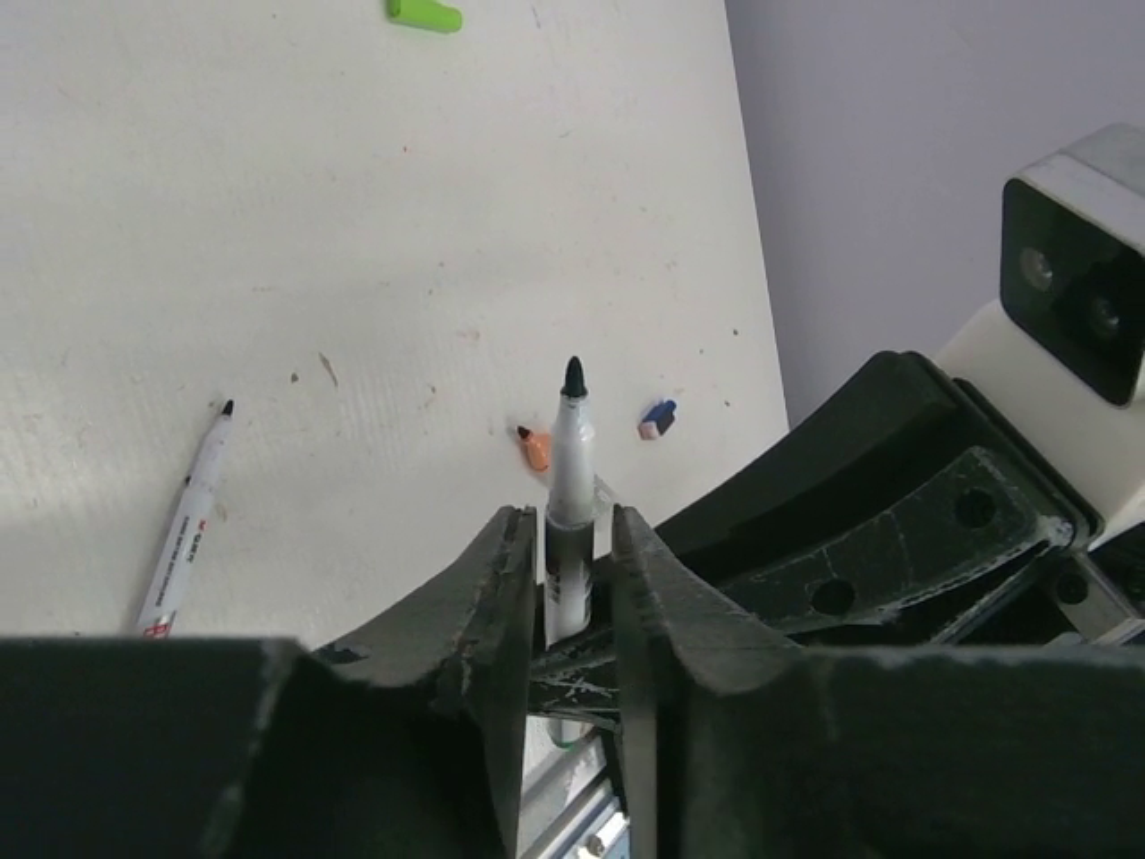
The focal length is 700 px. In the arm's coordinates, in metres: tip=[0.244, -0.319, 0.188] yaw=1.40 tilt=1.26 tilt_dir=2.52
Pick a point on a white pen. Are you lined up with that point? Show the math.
White pen: at (185, 537)
Where the gripper would land if lowered vertically: (210, 529)
Error right in the picture ≈ -0.009 m
Error up in the picture ≈ -0.003 m
Picture right, in the arm's axes = (cos(yaw), sin(yaw)) = (cos(1.40), sin(1.40)) = (0.170, 0.985)
Picture up, in the arm's axes = (-sin(yaw), cos(yaw)) = (-0.985, 0.170)
Move = error right · picture right + error up · picture up = -0.009 · (0.170, 0.985) + (-0.003) · (-0.985, 0.170) = (0.001, -0.009) m
New position = tip + move = (0.244, -0.319) + (0.001, -0.009) = (0.245, -0.328) m
Distance to move = √(0.001² + (-0.009)²) = 0.009 m
Lined up (within 0.02 m)? 0.009 < 0.02, so yes
